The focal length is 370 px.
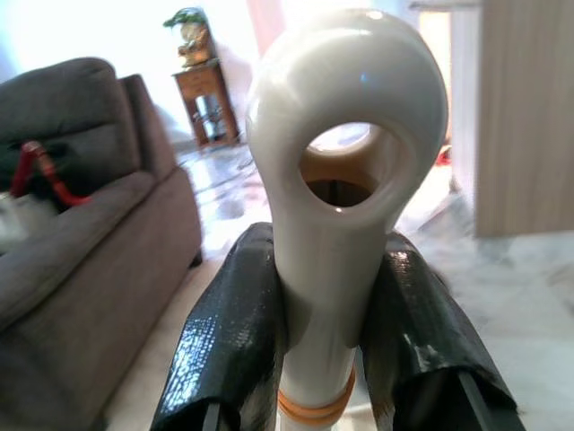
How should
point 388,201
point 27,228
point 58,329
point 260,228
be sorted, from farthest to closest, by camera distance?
point 27,228 > point 58,329 > point 260,228 > point 388,201

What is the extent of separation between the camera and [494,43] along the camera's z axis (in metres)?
1.010

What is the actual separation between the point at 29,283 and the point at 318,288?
94.6 centimetres

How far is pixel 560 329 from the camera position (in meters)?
0.941

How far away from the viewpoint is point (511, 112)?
43.10 inches

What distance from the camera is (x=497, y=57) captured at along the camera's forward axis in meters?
1.025

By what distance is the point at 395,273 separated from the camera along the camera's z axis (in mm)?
71

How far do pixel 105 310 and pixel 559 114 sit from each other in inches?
54.98

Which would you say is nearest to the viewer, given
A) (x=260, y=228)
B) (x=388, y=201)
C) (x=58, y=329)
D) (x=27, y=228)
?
(x=388, y=201)

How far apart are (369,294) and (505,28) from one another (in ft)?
3.916

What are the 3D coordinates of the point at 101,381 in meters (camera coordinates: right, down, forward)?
(-0.491, 0.432, 0.945)

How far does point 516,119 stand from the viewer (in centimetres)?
110.3

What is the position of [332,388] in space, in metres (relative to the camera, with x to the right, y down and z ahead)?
(0.011, 0.045, 0.095)

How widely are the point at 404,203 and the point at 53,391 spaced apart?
106.6 cm

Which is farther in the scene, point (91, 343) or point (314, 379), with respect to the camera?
point (91, 343)

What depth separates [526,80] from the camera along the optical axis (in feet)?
3.420

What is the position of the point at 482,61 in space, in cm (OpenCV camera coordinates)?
(54.8, -44.0, 104.2)

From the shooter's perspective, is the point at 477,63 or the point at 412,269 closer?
the point at 412,269

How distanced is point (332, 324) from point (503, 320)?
3.698 ft

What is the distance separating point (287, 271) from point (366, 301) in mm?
18

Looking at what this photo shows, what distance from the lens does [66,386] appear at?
86.0 cm

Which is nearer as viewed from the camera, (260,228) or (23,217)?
(260,228)

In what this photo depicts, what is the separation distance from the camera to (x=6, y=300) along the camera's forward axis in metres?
0.777
